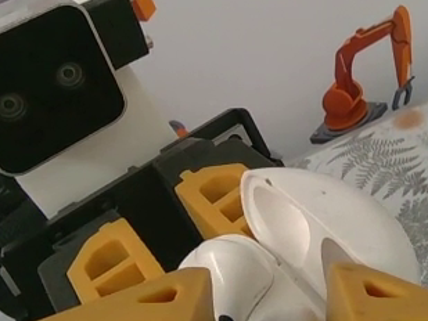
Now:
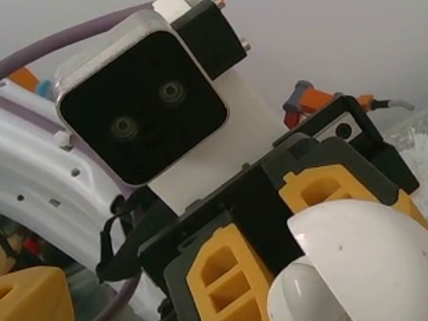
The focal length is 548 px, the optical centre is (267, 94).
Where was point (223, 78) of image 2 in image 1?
moved
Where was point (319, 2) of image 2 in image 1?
[199, 43]
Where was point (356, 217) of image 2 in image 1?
moved
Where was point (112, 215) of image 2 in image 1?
out of view
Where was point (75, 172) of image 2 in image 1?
out of view
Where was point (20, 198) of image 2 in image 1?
out of view
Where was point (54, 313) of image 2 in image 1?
on the gripper
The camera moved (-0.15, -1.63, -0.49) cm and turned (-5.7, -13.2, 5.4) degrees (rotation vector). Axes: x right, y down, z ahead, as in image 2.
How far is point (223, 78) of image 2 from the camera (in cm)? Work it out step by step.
Same point in image 1: it moved, so can't triangulate
Depth ≈ 20.0 cm
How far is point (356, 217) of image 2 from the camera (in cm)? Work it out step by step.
Same point in image 1: it moved, so can't triangulate
Depth ≈ 9.7 cm
